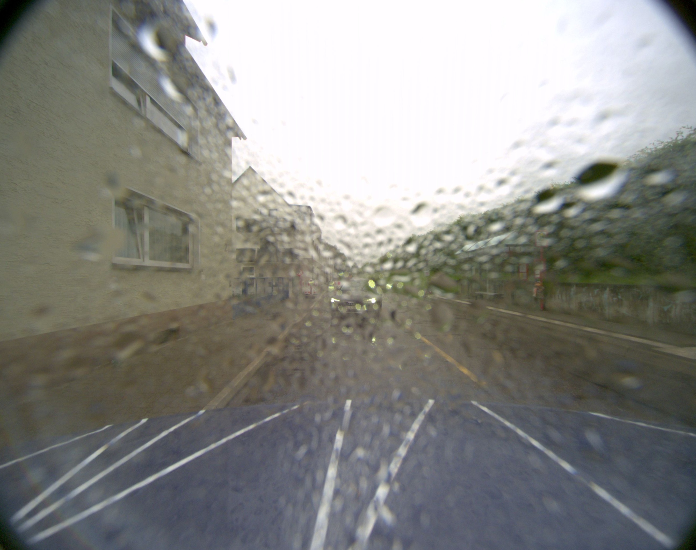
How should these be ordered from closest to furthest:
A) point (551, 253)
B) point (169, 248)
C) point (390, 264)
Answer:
point (169, 248), point (551, 253), point (390, 264)

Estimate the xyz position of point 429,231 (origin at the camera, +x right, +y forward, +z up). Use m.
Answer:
(7.97, 24.38, 4.59)

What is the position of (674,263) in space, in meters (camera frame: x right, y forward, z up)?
(9.63, 7.24, 0.44)

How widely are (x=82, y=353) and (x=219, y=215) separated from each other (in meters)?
5.08

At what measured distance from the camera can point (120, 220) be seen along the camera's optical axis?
475 centimetres

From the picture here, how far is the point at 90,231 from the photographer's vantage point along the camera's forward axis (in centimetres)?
368

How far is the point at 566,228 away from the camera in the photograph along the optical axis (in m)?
10.5

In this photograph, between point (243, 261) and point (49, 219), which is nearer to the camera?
point (49, 219)

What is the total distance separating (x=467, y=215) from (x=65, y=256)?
20573 mm

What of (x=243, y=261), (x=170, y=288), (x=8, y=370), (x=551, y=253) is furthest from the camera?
(x=243, y=261)

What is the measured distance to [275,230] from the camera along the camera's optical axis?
23223mm

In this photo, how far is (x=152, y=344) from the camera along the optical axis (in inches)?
196

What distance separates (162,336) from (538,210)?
14859mm

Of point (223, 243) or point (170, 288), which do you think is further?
point (223, 243)

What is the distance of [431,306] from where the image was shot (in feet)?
43.2

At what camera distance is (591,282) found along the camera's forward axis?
8453 millimetres

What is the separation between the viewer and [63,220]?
3.32 m

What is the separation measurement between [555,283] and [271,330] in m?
10.9

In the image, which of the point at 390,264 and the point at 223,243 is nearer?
the point at 223,243

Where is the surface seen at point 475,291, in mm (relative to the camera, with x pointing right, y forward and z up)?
(7814, 15135, -841)

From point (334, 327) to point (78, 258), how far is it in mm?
5900

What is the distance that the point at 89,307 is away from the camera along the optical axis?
3656 mm

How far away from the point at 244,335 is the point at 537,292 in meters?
10.3
